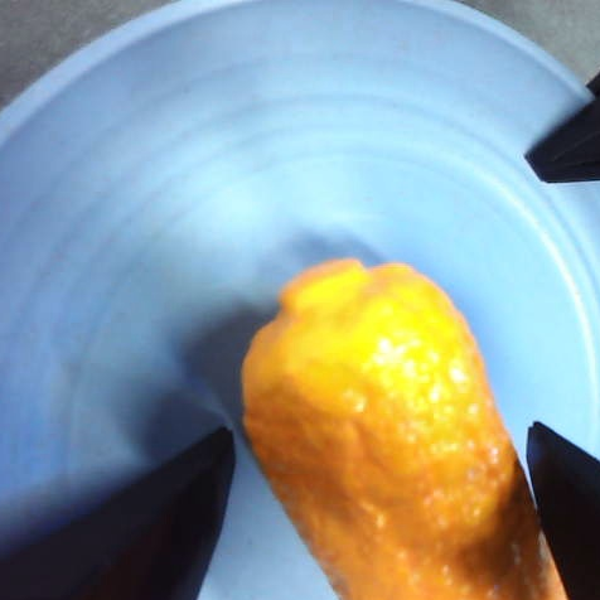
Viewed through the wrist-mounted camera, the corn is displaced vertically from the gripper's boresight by 1.2 cm up.
